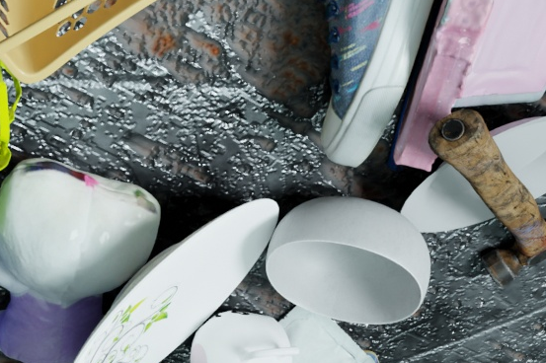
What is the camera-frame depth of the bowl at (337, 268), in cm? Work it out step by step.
Edges: (265, 261), (430, 261)
Real span across the line of sight: about 13.6 cm
Span in pixels = 430 - 265 = 165 px
Focal length: about 910 px
Depth = focal length * real span / span in pixels = 910 * 13.6 / 165 = 75.0 cm
